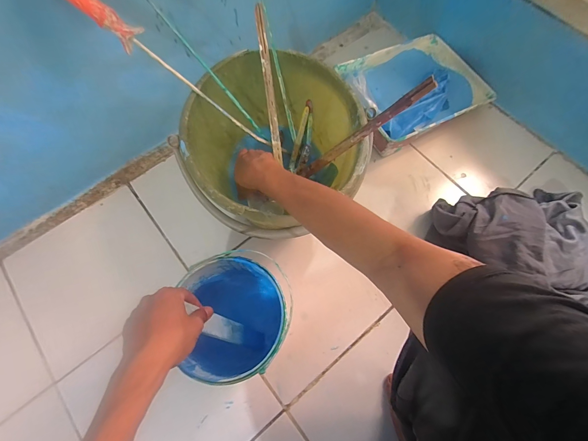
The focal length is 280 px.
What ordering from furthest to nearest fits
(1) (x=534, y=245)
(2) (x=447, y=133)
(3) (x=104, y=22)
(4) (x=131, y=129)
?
(2) (x=447, y=133) > (4) (x=131, y=129) > (1) (x=534, y=245) > (3) (x=104, y=22)

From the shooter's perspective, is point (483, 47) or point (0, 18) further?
point (483, 47)

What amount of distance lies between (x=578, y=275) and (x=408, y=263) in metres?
0.522

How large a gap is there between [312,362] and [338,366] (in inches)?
2.04

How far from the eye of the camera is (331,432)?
0.515 m

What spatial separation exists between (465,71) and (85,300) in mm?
1059

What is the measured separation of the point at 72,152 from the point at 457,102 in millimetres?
933

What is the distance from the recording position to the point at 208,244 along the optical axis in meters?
0.635

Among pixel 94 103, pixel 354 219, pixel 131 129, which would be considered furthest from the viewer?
pixel 131 129

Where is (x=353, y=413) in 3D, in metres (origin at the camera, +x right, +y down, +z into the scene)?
(0.110, 0.355, 0.522)

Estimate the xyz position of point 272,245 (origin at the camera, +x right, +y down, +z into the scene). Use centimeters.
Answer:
(-4.9, 5.7, 64.6)

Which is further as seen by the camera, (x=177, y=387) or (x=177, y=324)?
(x=177, y=387)

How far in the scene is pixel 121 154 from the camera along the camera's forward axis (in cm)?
69.4

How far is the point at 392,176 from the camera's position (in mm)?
698

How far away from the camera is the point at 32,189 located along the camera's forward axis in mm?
625

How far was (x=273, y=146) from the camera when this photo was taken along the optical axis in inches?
22.81

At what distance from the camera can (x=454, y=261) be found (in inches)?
9.88

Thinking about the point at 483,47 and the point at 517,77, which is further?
the point at 517,77

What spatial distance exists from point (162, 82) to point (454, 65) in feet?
2.440

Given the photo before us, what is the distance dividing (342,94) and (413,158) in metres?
0.308

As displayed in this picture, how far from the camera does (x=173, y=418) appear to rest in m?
0.524

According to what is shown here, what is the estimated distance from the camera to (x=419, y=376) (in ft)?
0.889

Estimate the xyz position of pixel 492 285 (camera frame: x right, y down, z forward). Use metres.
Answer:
(0.154, 0.051, 0.220)
